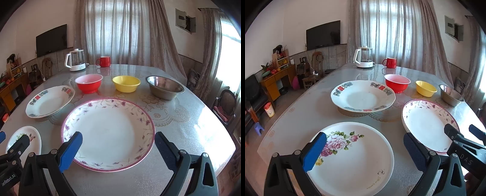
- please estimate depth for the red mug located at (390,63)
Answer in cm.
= 70.3
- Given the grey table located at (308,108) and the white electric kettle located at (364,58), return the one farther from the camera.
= white electric kettle
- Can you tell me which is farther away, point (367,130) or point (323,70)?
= point (323,70)
